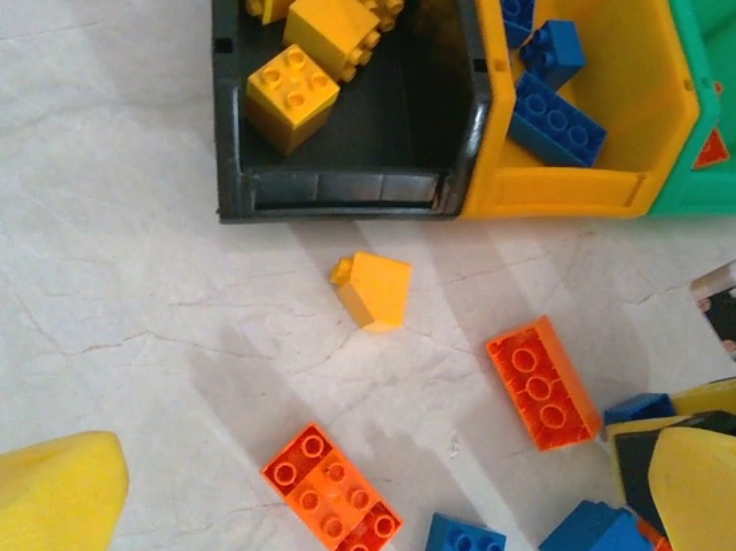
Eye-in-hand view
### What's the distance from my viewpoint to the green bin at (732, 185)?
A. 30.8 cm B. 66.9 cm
A.

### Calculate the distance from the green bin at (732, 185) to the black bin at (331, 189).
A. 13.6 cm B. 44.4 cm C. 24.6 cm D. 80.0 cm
C.

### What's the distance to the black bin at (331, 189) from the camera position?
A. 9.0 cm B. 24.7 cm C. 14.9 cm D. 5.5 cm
B.

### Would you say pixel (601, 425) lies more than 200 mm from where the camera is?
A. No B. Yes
B.

